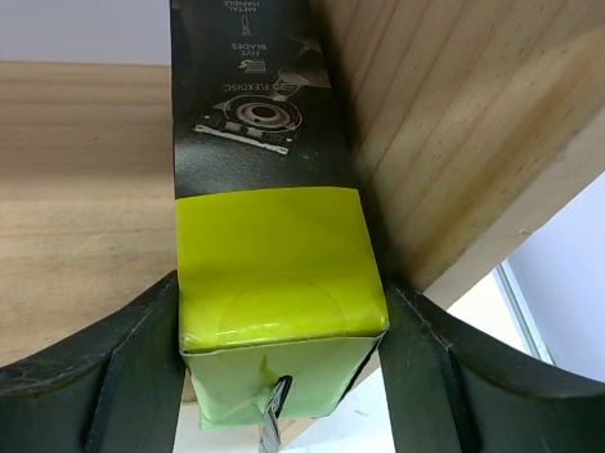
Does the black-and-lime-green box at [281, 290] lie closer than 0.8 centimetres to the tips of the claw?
Nope
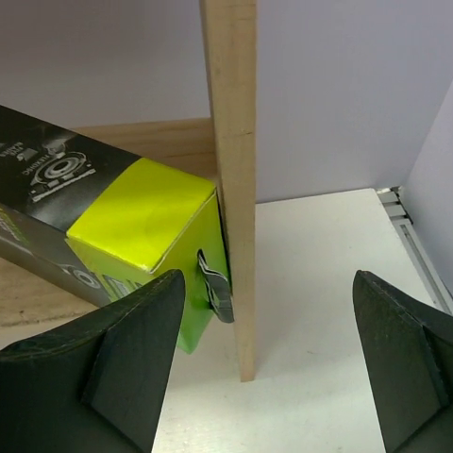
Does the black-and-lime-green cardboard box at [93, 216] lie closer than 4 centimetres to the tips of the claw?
Nope
